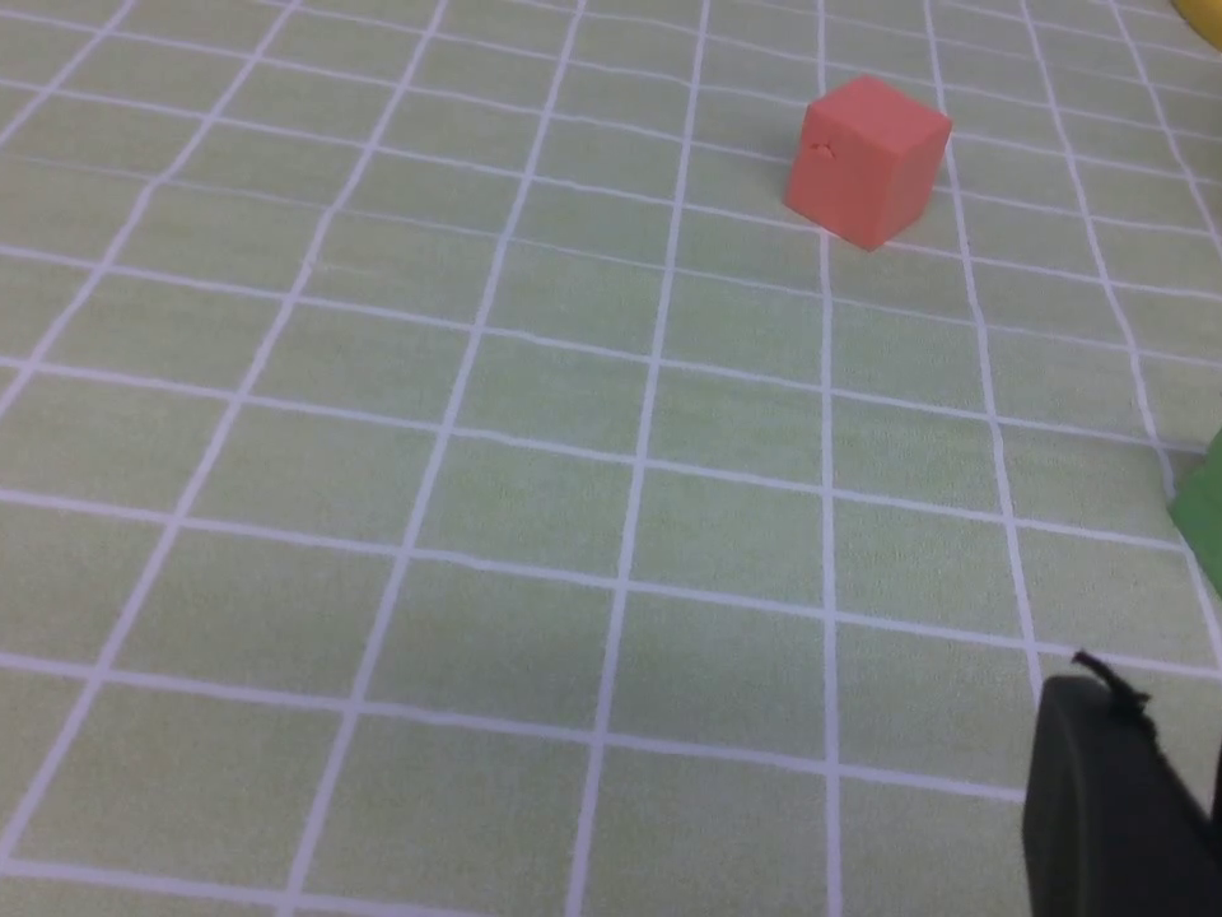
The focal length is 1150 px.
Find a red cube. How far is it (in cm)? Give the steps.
Location: (870, 135)
Edges: (830, 231), (899, 92)
Span in pixels = √((899 - 830)² + (231 - 92)²) = 155 px
True span ≈ 4.8 cm
Depth = focal length × true span / span in pixels = 1150 × 4.8 / 155 = 35.6 cm
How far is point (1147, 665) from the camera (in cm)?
27.1
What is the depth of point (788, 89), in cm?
43.1
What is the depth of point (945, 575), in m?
0.28
